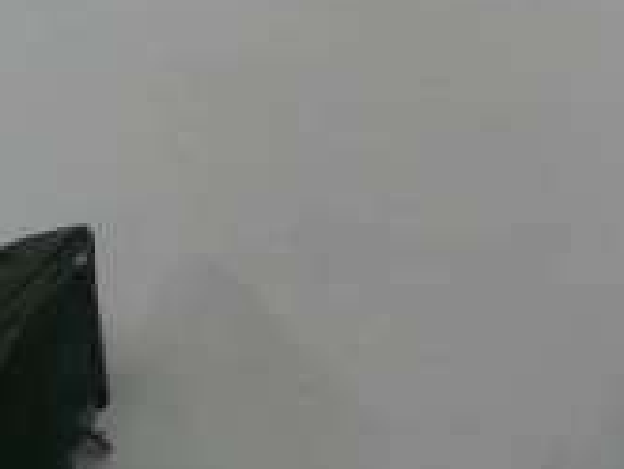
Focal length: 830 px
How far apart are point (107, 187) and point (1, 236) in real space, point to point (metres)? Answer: ~0.016 metres
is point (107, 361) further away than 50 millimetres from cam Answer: Yes
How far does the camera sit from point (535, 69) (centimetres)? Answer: ~12.4 centimetres
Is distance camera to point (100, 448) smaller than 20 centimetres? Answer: Yes
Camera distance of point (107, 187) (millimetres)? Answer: ~120 millimetres
